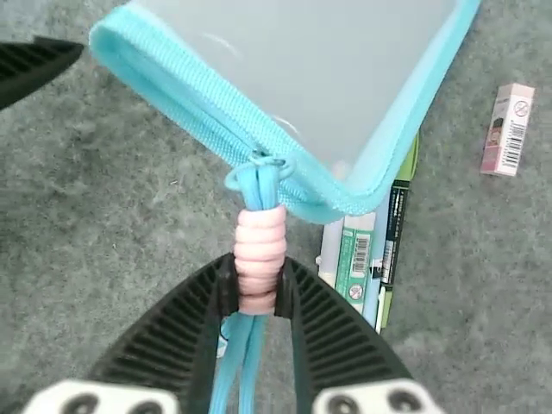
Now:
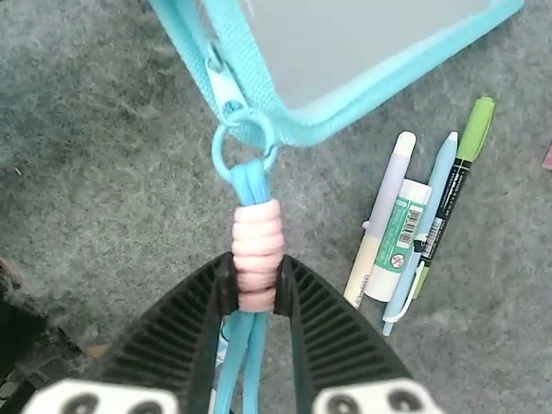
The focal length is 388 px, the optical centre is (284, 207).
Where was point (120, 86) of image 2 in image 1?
[46, 168]
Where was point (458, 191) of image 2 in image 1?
[402, 211]
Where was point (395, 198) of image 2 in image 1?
[341, 230]
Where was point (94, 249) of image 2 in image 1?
[44, 335]
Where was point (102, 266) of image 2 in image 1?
[54, 351]
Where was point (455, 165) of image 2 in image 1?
[395, 186]
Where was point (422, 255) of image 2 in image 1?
[381, 281]
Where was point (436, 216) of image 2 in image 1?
[387, 239]
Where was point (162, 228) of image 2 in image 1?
[111, 301]
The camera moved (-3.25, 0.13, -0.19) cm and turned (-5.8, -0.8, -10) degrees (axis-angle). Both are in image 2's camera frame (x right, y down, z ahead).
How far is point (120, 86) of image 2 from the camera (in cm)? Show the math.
Same point in image 1: (46, 168)
Lens distortion: small
Corrected for the turn = (46, 168) rotated by (5.8, 0.8, 10) degrees = (62, 87)
Shift in x = 62 - 120 = -58 px
Pixels from centre = 62 - 284 = -222 px
Depth = (focal length × move right - pixels from centre × move ahead) / shift = (388 × (-3.25) - (-222) × (-0.19)) / (-58) = (-1261 - 42.18) / (-58) = -1303.18 / (-58) = 22.5 cm
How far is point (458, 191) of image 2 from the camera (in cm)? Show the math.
Same point in image 1: (402, 211)
Lens distortion: small
Corrected for the turn = (402, 211) rotated by (5.8, 0.8, 10) degrees = (409, 193)
Shift in x = 409 - 458 = -49 px
Pixels from centre = 409 - 284 = 125 px
Depth = (focal length × move right - pixels from centre × move ahead) / shift = (388 × (-3.25) - 125 × (-0.19)) / (-49) = (-1261 - (-23.75)) / (-49) = -1237.25 / (-49) = 25.2 cm
